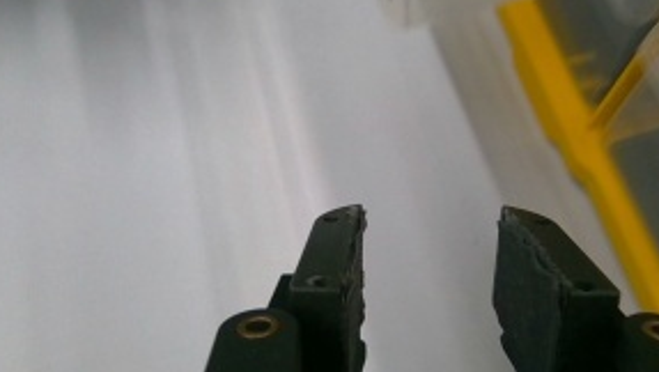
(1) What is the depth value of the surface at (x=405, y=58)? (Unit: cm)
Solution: approx. 29.2 cm
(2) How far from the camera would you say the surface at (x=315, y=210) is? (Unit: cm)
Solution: approx. 25.8 cm
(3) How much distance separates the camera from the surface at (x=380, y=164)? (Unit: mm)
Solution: approx. 265 mm
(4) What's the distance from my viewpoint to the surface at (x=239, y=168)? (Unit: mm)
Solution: approx. 272 mm
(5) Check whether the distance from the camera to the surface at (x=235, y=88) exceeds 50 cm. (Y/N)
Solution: N
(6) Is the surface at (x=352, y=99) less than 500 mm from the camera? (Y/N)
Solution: Y
